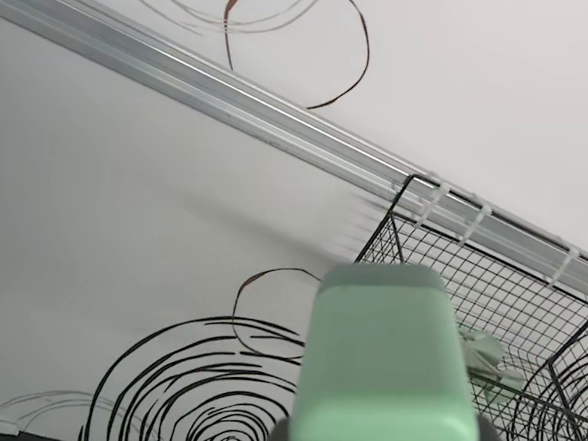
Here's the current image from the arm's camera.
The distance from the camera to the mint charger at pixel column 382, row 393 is 8 cm.
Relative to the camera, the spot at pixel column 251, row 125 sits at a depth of 46 cm.
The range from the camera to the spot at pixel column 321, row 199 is 52 cm.
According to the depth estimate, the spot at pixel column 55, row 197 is 54 cm from the camera.
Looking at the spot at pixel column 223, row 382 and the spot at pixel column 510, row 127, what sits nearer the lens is the spot at pixel column 510, row 127.
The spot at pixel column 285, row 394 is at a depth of 66 cm.
